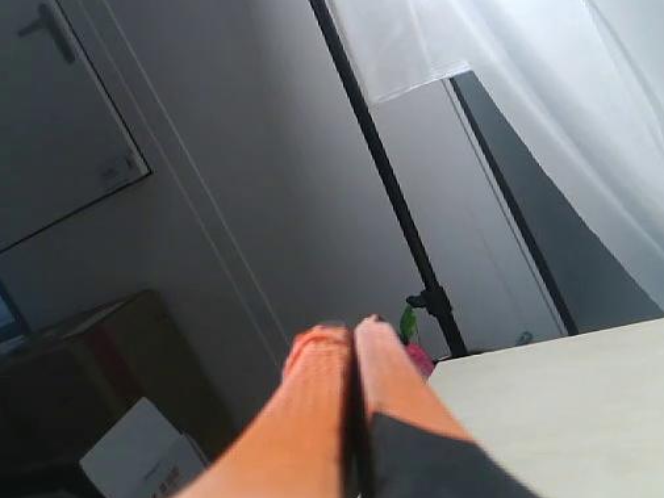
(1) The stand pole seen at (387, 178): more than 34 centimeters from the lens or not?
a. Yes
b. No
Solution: a.
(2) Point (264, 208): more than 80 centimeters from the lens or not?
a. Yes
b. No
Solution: a.
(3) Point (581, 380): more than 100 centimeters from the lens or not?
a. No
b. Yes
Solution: a.
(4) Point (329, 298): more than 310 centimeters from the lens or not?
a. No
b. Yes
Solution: a.
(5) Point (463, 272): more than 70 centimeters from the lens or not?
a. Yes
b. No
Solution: a.
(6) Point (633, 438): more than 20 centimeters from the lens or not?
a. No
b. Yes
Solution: b.
